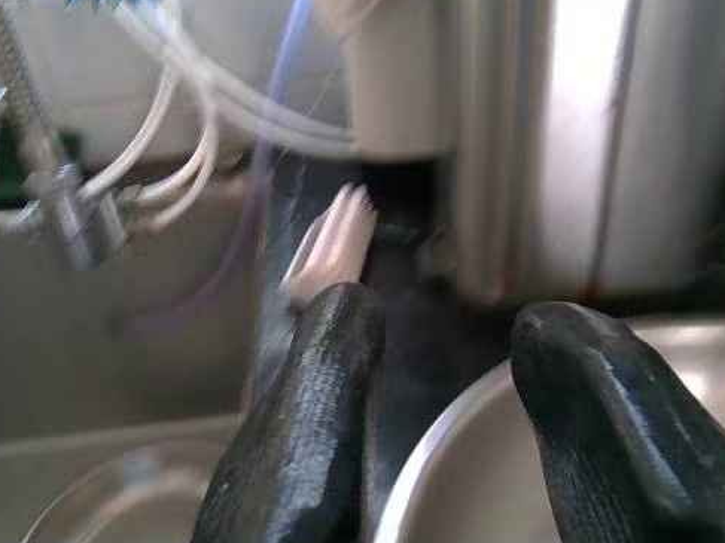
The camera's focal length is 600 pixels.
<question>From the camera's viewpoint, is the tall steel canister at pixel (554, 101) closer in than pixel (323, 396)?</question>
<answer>No</answer>
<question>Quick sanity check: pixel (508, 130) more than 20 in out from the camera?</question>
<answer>No</answer>
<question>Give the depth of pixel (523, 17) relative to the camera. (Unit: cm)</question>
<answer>20.2 cm</answer>
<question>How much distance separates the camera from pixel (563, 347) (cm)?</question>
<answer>8.1 cm</answer>
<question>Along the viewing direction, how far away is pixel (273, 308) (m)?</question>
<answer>0.281 m</answer>
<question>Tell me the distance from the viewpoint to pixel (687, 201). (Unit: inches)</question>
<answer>9.1 in</answer>
